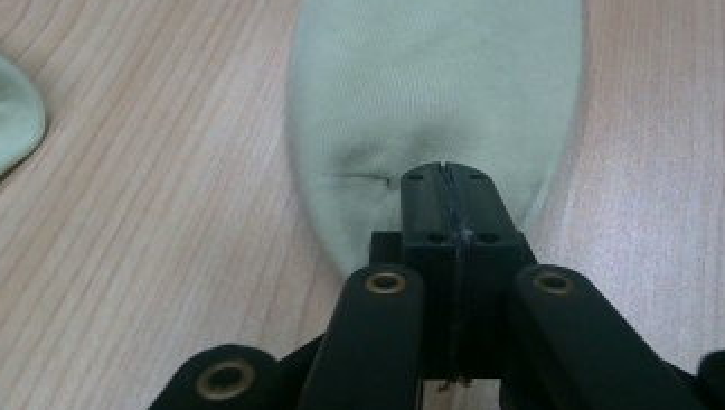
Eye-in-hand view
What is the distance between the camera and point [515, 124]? Roughly 104 mm.
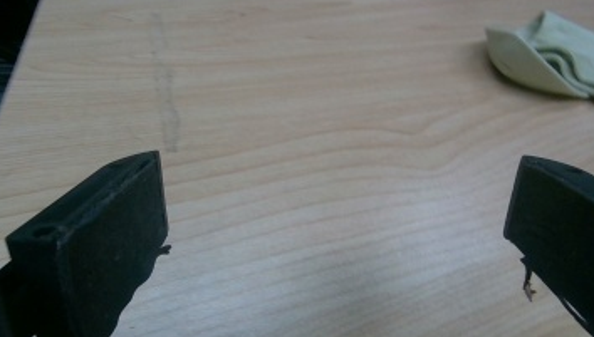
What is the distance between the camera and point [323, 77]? Roughly 221 mm.
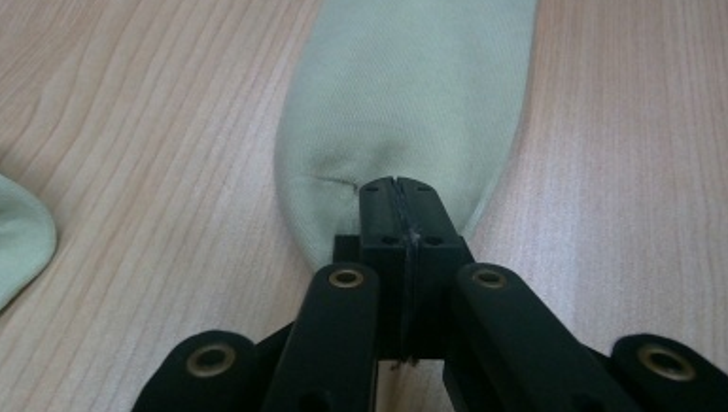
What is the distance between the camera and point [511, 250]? Roughly 112 mm.
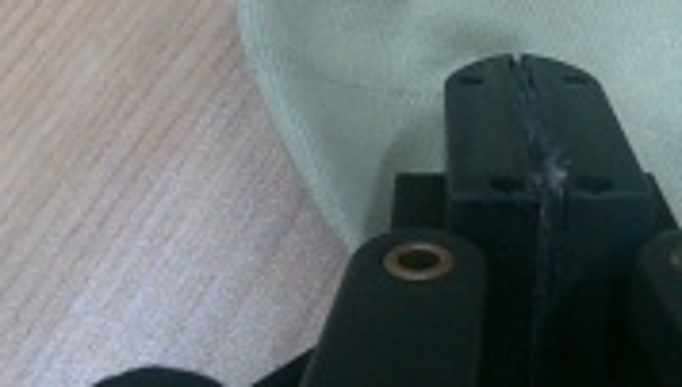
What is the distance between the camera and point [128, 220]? Roughly 121 mm.
